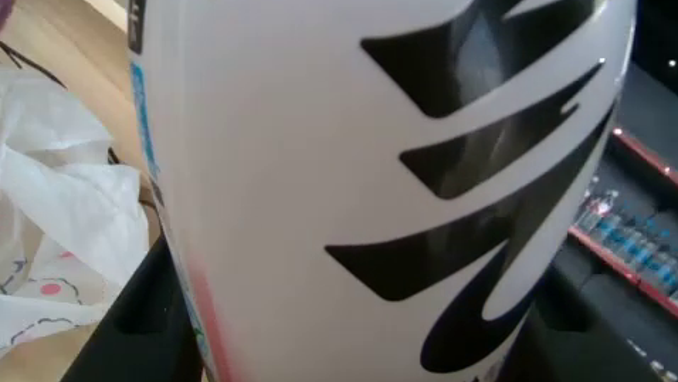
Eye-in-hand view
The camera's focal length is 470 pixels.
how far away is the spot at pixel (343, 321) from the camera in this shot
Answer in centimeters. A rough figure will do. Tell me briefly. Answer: The spot at pixel (343, 321) sits about 6 cm away.
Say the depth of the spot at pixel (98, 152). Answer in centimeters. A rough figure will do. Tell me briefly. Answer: Roughly 33 cm from the viewpoint.
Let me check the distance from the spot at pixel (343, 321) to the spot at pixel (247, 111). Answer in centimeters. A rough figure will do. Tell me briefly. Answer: I get 3 cm.
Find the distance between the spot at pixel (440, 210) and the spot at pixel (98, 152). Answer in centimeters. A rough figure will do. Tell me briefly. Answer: Close to 33 cm.
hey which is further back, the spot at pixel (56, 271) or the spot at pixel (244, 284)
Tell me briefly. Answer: It would be the spot at pixel (56, 271).
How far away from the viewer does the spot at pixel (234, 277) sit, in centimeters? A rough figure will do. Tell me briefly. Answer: Estimated at 6 cm.
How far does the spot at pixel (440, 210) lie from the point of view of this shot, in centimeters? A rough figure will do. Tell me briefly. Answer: Roughly 6 cm from the viewpoint.
